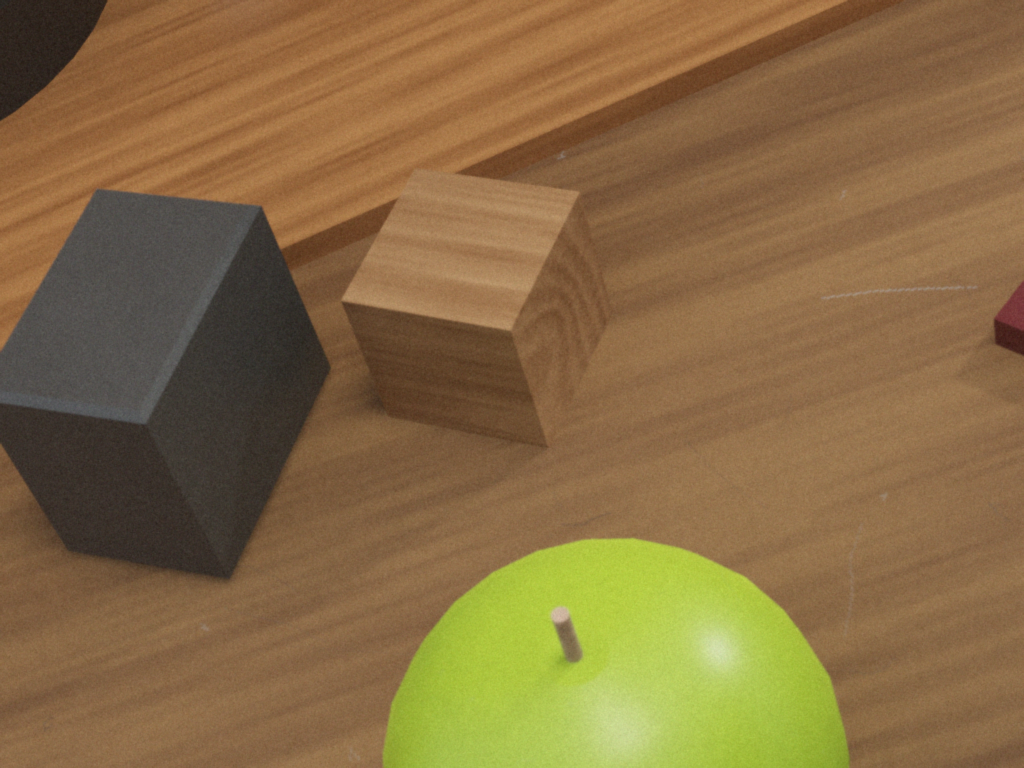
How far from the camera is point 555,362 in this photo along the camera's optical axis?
405 mm

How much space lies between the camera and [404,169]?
456 mm

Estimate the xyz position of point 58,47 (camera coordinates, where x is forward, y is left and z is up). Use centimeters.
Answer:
(49.7, 10.2, 7.5)

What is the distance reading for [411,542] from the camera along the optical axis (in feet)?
1.319

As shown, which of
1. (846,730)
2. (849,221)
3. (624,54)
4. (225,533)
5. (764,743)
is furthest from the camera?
(624,54)

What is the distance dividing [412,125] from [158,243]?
86 mm

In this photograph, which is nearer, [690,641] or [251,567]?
[690,641]

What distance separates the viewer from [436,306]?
1.284ft

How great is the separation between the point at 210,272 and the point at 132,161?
0.097 meters

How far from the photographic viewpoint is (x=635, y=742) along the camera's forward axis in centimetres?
29.5

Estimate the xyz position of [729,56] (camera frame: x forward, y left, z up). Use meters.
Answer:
(0.458, -0.045, 0.068)

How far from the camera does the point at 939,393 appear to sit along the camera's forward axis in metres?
0.398

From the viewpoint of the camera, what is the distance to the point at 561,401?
411mm

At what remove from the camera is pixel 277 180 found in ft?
1.515

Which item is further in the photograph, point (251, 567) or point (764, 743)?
point (251, 567)

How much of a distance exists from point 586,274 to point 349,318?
0.149 ft

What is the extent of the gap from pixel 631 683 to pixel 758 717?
0.059 feet
